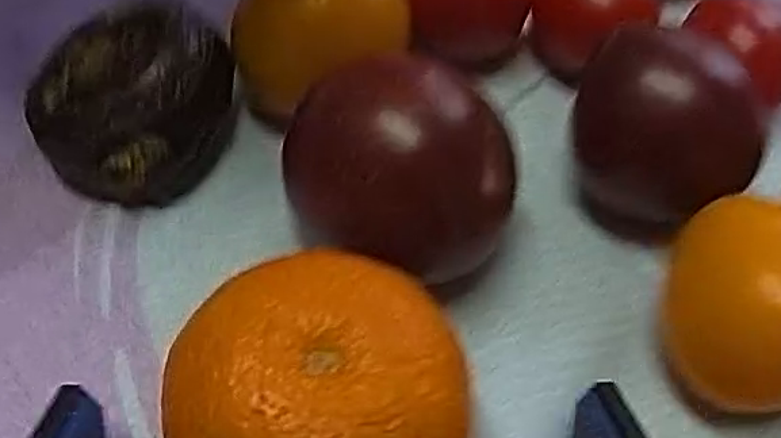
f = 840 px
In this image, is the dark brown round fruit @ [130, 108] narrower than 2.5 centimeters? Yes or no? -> No
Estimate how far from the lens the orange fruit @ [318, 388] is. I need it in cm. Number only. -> 10.5
